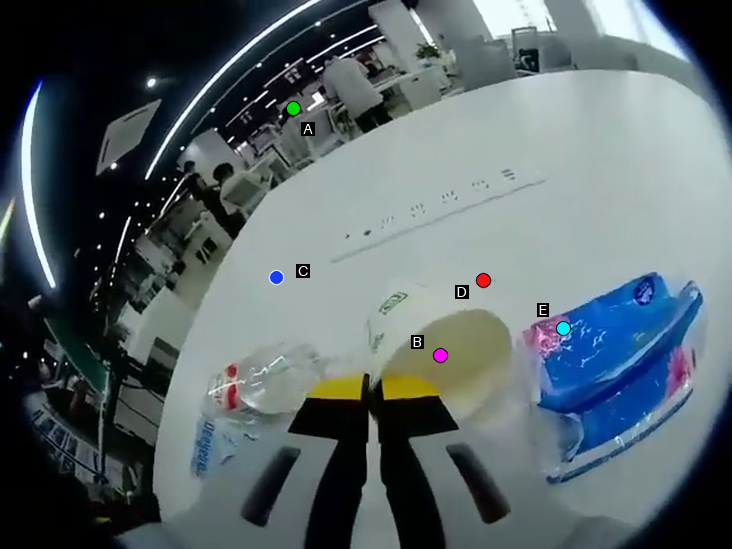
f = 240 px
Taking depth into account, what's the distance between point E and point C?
roughly 0.374 metres
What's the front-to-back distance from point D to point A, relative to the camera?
Around 1.806 metres deeper.
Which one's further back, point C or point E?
Point C, I'd say.
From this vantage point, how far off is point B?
It's 0.106 metres away.
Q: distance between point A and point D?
2.606 metres
